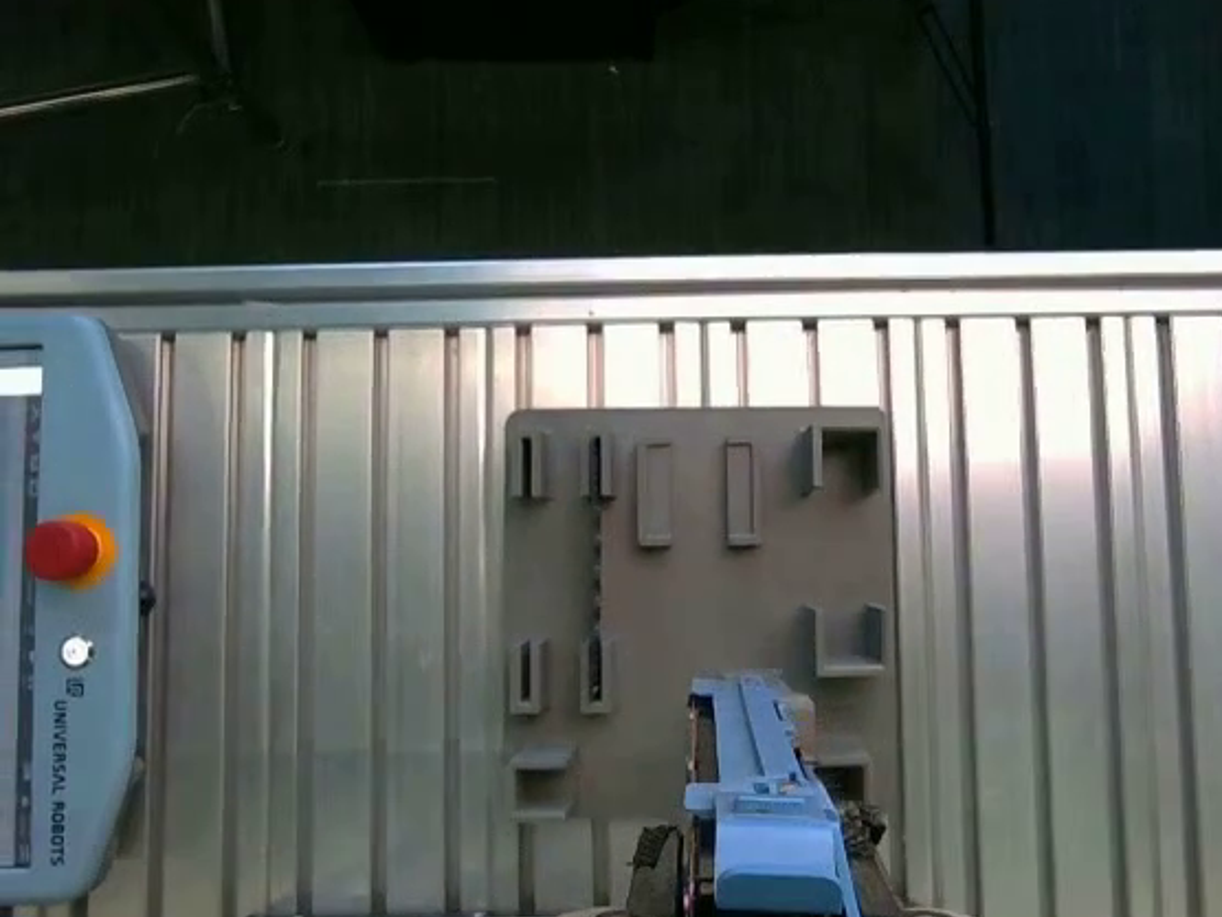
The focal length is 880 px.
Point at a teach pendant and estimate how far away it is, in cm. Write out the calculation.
Location: (67, 603)
Edges: (71, 315), (71, 898)
Size in the image = 898 - 315 = 583 px
Actual size: about 28.7 cm
Depth = focal length * actual size / size in the image = 880 * 28.7 / 583 = 43.3 cm
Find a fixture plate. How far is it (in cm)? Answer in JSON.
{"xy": [704, 603], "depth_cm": 46.2}
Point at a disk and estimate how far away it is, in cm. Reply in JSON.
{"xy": [759, 801], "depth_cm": 14.3}
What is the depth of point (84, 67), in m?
1.302
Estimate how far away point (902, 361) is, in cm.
48.1
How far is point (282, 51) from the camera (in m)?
1.311
